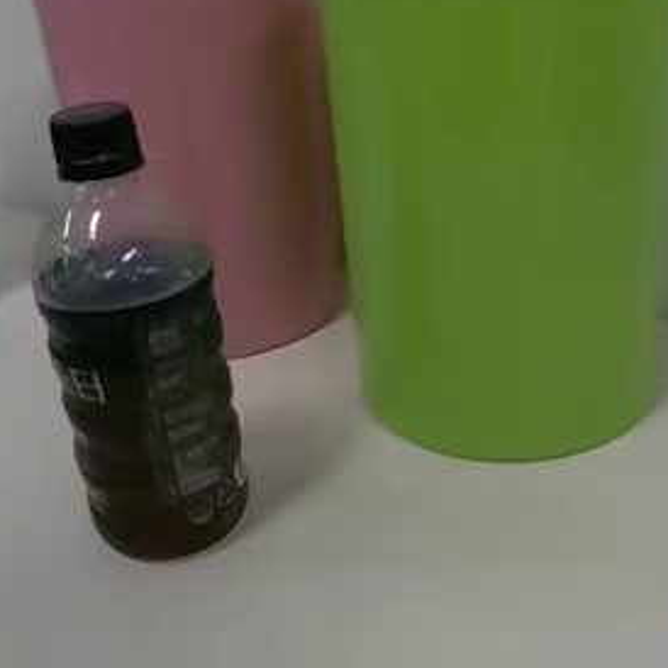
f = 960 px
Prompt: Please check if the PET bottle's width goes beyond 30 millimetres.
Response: yes

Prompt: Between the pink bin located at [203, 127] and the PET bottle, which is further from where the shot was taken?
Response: pink bin

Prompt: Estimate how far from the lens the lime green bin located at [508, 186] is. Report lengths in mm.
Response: 379

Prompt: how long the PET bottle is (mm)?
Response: 184

